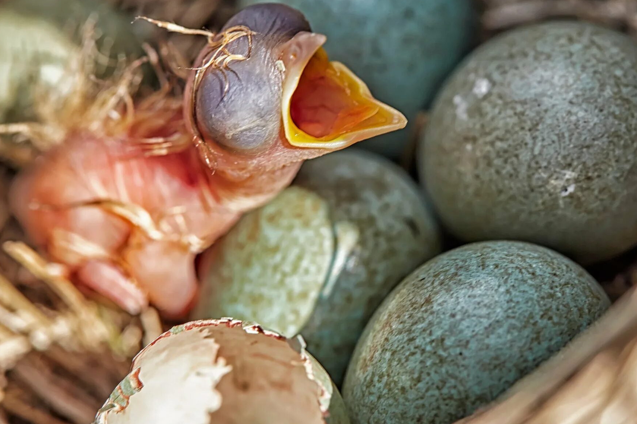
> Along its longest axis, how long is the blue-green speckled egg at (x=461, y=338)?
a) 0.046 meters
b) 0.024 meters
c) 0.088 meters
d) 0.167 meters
b
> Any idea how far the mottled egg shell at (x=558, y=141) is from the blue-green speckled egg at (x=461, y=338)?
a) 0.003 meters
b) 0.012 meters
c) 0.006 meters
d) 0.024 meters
d
